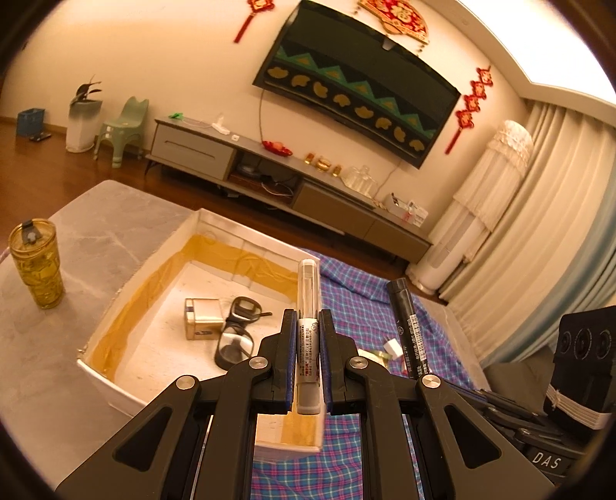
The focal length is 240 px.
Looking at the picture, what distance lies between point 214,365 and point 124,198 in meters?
0.47

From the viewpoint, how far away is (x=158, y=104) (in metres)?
1.35

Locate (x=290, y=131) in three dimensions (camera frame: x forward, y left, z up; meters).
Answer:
(1.608, 0.110, 0.922)

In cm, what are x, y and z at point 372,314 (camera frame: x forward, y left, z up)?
(56.0, -16.7, -14.8)

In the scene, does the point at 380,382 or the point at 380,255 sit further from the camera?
the point at 380,255

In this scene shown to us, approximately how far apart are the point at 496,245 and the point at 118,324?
2.31 metres

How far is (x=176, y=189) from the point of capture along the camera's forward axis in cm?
147.6

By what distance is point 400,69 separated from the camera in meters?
1.22

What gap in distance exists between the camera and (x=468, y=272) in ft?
5.74

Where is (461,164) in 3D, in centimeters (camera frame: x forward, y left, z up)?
(173.8, -145.0, 83.7)

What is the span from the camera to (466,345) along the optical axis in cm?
65.3

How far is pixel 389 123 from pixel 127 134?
1979 mm

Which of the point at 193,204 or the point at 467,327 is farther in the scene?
the point at 467,327

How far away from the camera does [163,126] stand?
120.9 cm

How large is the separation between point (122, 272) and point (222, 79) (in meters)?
1.69

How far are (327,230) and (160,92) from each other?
185.9 centimetres

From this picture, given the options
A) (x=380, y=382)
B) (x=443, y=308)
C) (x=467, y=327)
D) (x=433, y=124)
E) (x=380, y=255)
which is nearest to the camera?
(x=380, y=382)

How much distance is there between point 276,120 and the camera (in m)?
1.55

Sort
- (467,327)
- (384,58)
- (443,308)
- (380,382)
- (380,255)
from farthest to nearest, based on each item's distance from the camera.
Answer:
1. (380,255)
2. (467,327)
3. (384,58)
4. (443,308)
5. (380,382)

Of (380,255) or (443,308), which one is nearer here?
(443,308)

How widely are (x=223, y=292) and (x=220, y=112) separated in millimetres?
1636

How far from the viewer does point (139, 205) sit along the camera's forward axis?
1.558 ft

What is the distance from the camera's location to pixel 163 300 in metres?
0.32
